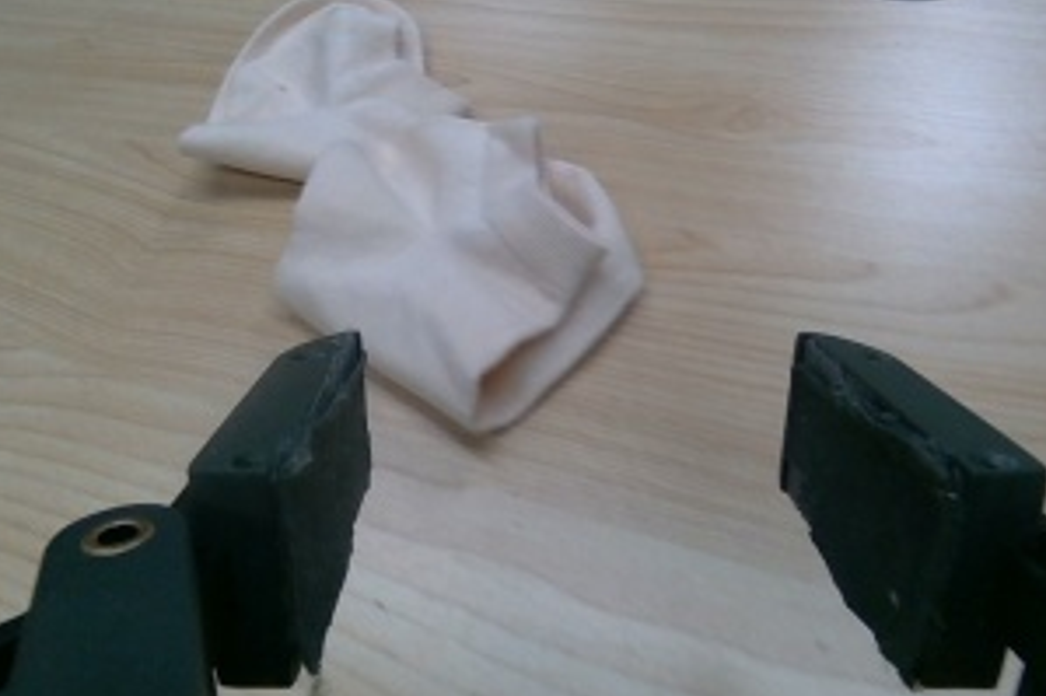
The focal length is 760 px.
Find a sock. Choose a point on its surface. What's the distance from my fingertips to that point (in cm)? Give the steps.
Where the fingertips would meet: pixel (575, 404), depth ~ 11.2 cm
Sock: pixel (432, 225), depth ~ 22.4 cm
Ahead = object depth - fingertip depth = 22.4 - 11.2 = 11.2 cm
Right of the fingertips ~ -3.3 cm
Down from the fingertips ~ -4.4 cm
Straight-line distance = sqrt(ahead**2 + right**2 + down**2) = sqrt(11.2**2 + (-3.3)**2 + (-4.4)**2) = 12.5 cm
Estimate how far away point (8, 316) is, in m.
0.250
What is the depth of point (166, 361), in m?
0.228
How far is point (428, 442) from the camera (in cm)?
19.8
